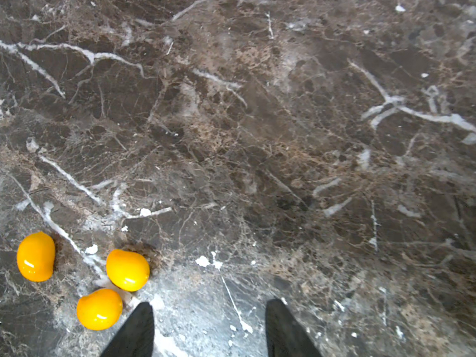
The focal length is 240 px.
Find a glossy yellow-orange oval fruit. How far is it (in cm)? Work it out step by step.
Pixel: (128, 268)
Edge pixels: (106, 264), (149, 277)
Size in pixels = √((149 − 106)² + (277 − 264)²) = 45 px
True size ≈ 3.6 cm
Depth = focal length × true size ÷ size in pixels = 240 × 3.6 ÷ 45 = 19.2 cm
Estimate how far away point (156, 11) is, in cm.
23.8
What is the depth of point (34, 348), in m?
0.214
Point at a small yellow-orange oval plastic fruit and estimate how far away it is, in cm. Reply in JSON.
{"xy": [37, 246], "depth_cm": 20.6}
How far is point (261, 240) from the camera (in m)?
0.192
